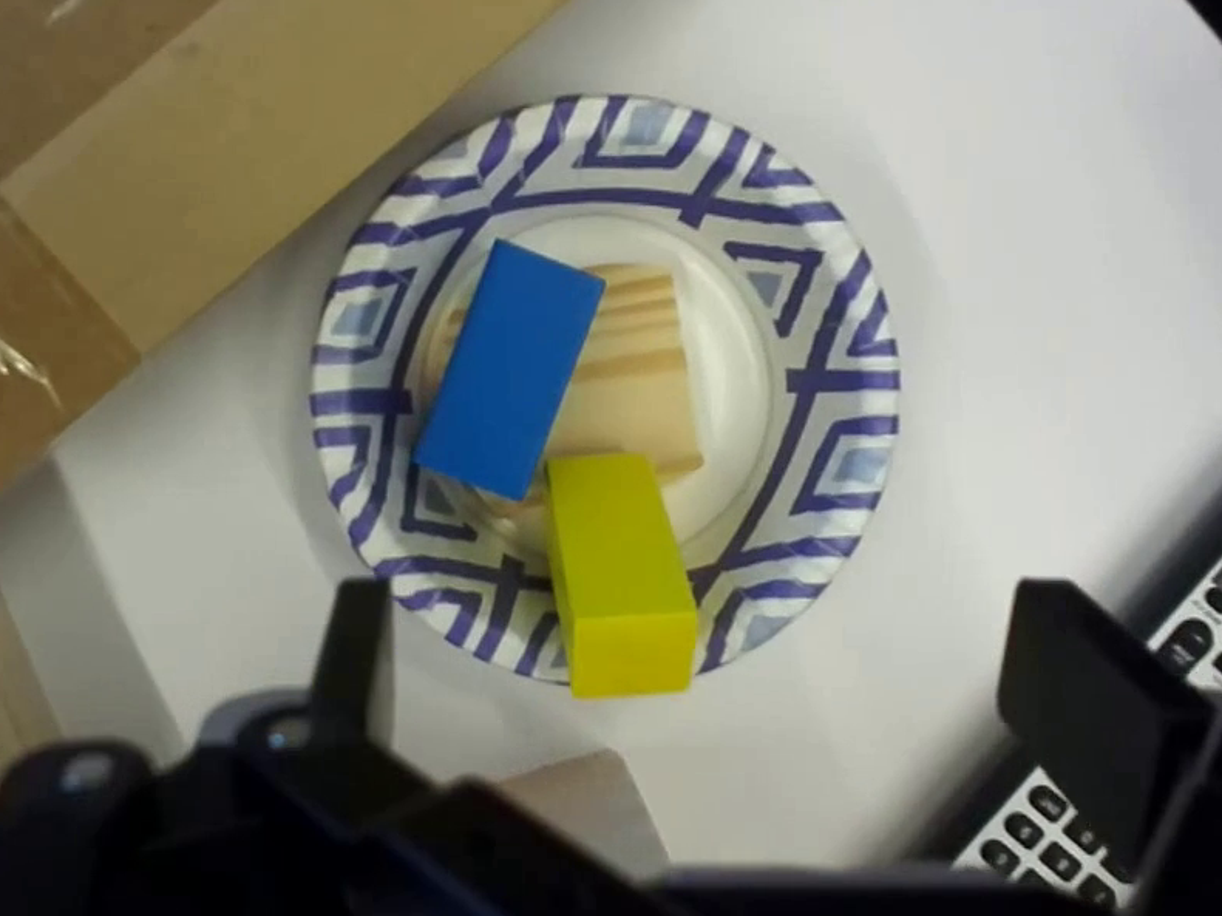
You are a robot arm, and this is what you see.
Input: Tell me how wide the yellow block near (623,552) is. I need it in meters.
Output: 0.031 m
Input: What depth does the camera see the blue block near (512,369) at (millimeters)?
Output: 280 mm
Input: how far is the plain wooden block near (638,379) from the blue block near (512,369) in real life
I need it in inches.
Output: 1.8 in
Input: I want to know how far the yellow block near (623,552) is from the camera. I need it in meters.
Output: 0.276 m
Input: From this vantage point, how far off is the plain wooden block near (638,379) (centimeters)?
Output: 31.0 cm
